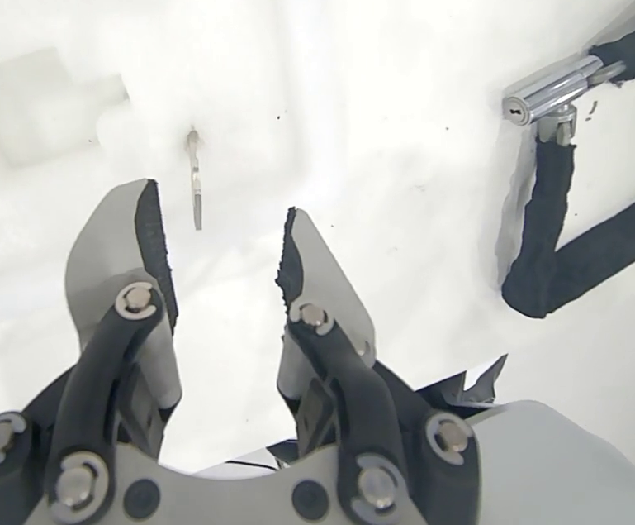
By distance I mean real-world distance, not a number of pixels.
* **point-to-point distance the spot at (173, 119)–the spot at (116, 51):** 1.4 inches
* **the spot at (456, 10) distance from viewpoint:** 7.2 inches
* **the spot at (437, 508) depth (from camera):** 2.8 inches
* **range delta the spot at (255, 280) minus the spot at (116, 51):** 3.7 inches
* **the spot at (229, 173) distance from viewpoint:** 7.3 inches
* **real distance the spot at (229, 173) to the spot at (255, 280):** 2.7 inches
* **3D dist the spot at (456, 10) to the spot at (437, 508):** 7.8 inches
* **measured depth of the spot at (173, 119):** 6.3 inches
